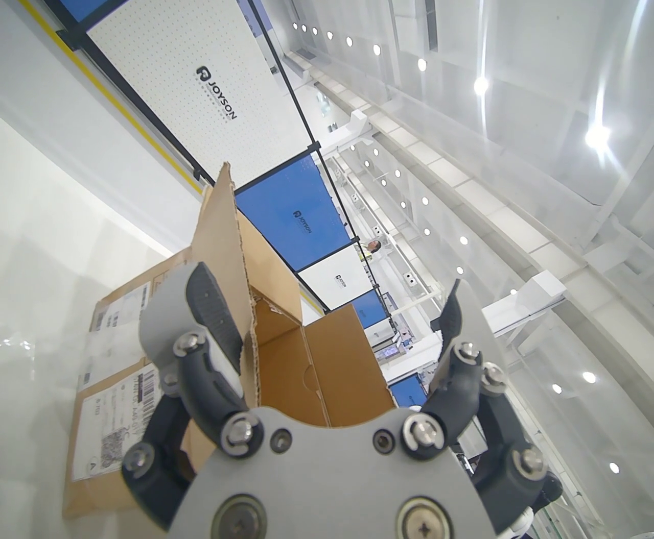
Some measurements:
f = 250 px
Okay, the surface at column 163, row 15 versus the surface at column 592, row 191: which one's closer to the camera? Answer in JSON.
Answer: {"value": "surface at column 163, row 15"}
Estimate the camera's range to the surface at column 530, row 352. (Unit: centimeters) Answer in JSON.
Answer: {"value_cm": 572}
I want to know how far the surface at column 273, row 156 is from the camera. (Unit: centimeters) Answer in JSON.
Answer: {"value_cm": 230}
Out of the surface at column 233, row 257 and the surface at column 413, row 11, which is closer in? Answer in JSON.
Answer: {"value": "surface at column 233, row 257"}
